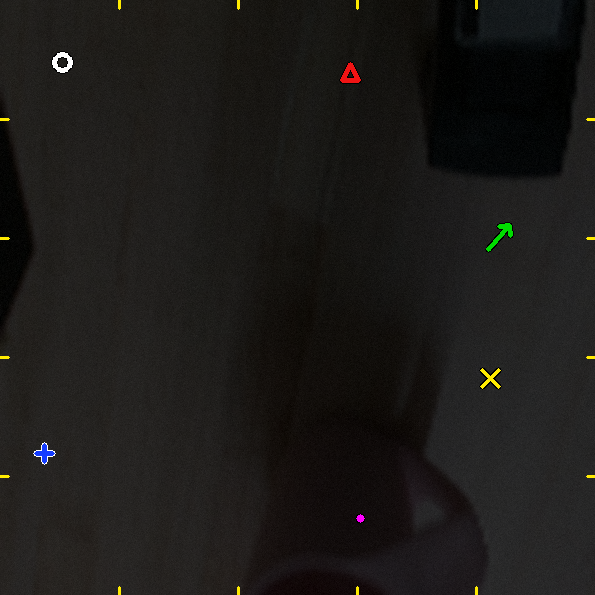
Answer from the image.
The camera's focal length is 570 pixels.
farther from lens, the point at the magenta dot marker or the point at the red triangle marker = The point at the red triangle marker
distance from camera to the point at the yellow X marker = 29 centimetres
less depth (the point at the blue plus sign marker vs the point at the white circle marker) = The point at the white circle marker
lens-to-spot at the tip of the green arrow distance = 27 centimetres
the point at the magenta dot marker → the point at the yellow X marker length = 10 centimetres
